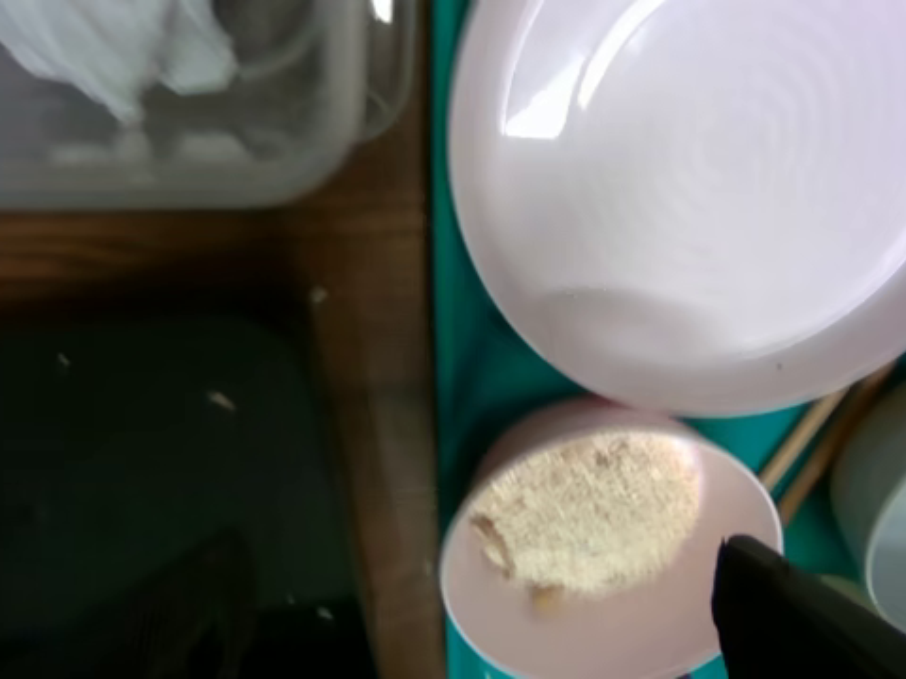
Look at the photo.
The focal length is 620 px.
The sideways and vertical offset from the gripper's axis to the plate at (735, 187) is 8cm to the right and 3cm up.
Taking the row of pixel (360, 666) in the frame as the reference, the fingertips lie above it.
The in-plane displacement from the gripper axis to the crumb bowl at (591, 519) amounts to 4cm to the right and 10cm down.
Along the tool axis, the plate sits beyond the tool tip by 14cm.
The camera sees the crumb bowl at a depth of 25cm.
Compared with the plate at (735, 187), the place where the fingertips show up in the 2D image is lower.
